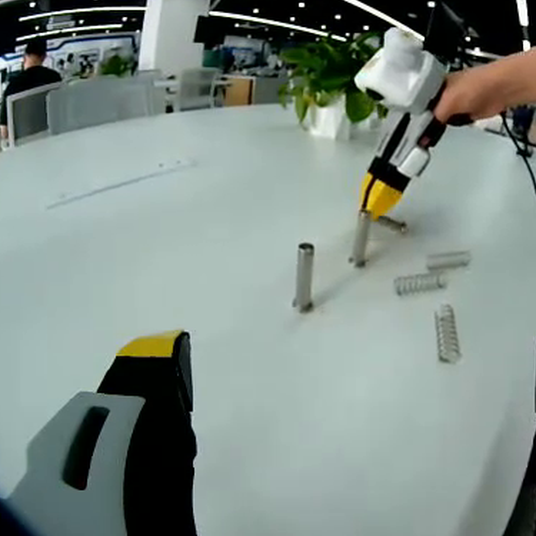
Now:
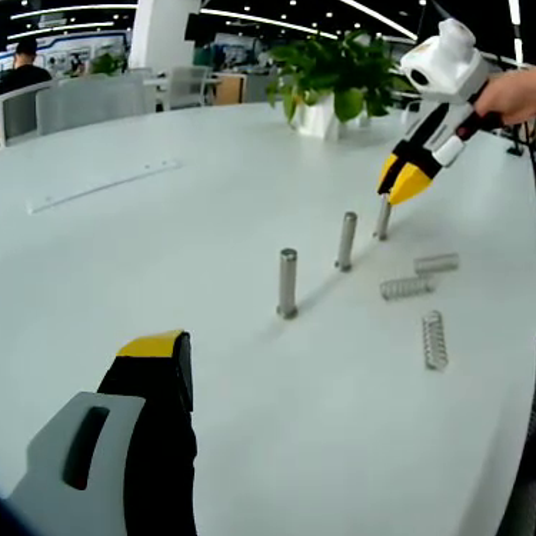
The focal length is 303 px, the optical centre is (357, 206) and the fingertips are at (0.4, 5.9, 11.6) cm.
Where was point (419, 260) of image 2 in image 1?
[432, 257]
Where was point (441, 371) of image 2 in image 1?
[454, 365]
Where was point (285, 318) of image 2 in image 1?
[300, 311]
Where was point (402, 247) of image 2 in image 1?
[416, 244]
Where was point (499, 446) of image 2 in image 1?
[502, 447]
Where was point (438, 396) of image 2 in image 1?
[449, 389]
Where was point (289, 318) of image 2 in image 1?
[304, 311]
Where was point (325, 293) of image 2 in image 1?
[339, 289]
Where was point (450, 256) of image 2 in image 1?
[462, 253]
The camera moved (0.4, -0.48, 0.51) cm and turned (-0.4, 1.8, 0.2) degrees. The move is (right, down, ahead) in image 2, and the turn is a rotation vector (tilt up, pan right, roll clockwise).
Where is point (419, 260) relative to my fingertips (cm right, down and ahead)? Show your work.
In image 1: (432, 257)
Lens distortion: small
With the camera's turn undone = (432, 257) rotated by (0.4, -1.8, -0.2) degrees = (422, 254)
Parallax in y = 254 - 260 = -6 px, too small to triangulate
Depth by eye ≈ 30.9 cm
Right of the camera ≈ 6.5 cm
Down from the camera ≈ 5.7 cm
Offset = (right, down, depth) - fingertips = (6.5, 5.7, 30.9) - (0.4, 5.9, 11.6) = (6.1, -0.2, 19.3) cm
Between the fingers? no
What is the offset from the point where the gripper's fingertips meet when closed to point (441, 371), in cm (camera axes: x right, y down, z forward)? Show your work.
In image 1: (454, 365)
Lens distortion: too large to triangulate
Depth by eye ≈ 19.0 cm
Right of the camera ≈ 6.1 cm
Down from the camera ≈ 12.0 cm
Offset = (right, down, depth) - fingertips = (6.1, 12.0, 19.0) - (0.4, 5.9, 11.6) = (5.7, 6.1, 7.4) cm
Between the fingers? no
